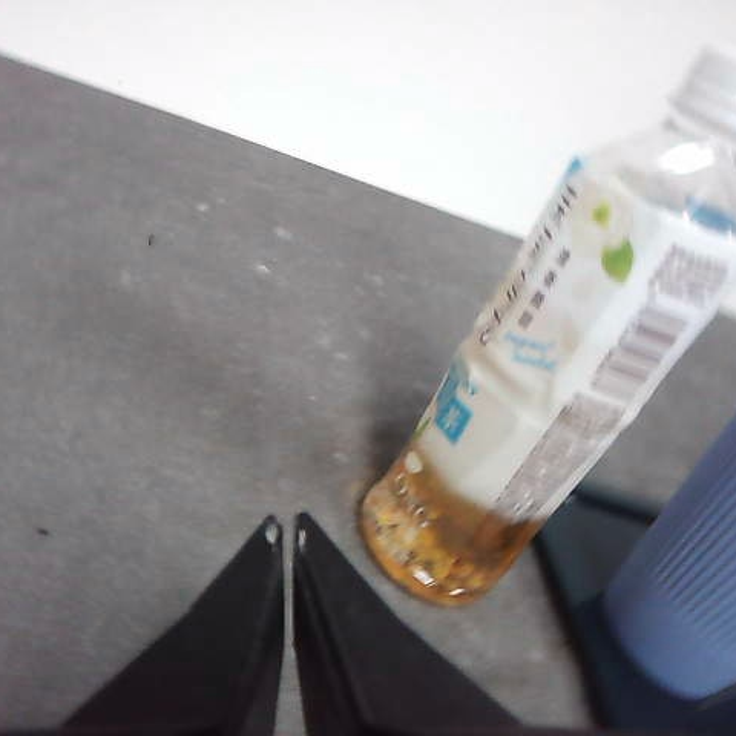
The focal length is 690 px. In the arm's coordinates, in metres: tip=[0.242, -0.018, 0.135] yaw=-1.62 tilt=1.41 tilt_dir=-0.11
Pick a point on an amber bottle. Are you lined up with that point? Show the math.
Amber bottle: pixel (552, 347)
Going straight down, the gripper lands: below the image
Gap right in the image ≈ 0.090 m
Gap up in the image ≈ 0.113 m
Image right, in the arm's axes = (cos(yaw), sin(yaw)) = (cos(-1.62), sin(-1.62)) = (-0.049, -0.999)
Image up, in the arm's axes = (-sin(yaw), cos(yaw)) = (0.999, -0.049)
Move = gap right · image right + gap up · image up = 0.090 · (-0.049, -0.999) + 0.113 · (0.999, -0.049) = (0.108, -0.095) m
Target = tip + move = (0.242, -0.018) + (0.108, -0.095) = (0.350, -0.113) m
Length of the move = √(0.108² + (-0.095)²) = 0.144 m
Lined up (within 0.02 m)? 0.144 ≥ 0.02, so no
